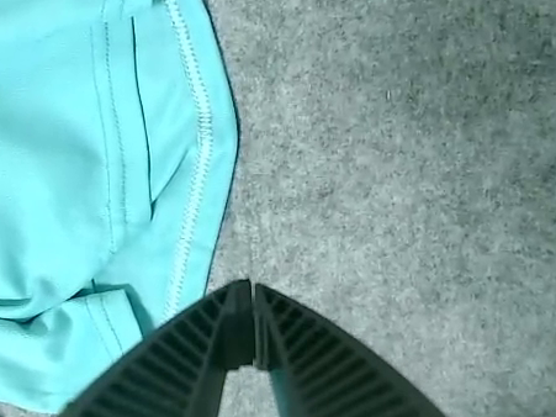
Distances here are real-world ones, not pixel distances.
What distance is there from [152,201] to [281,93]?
0.06 meters

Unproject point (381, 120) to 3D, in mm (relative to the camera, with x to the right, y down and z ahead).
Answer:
(39, -33, 211)

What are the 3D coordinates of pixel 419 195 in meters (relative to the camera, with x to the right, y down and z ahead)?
(0.055, -0.005, 0.220)

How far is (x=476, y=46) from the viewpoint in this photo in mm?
202

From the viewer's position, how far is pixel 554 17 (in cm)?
19.8

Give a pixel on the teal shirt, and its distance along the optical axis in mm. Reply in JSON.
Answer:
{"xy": [28, 174], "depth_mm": 202}

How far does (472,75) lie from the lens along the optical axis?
8.08 inches

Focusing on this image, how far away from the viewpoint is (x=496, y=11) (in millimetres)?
198

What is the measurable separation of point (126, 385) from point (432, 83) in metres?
0.16

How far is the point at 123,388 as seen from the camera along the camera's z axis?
0.10 metres

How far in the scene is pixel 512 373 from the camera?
0.24 m

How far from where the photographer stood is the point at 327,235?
22.6 cm

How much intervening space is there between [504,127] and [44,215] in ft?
0.57

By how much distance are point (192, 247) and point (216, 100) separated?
0.06 meters

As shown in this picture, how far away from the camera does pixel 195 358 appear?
10.7cm
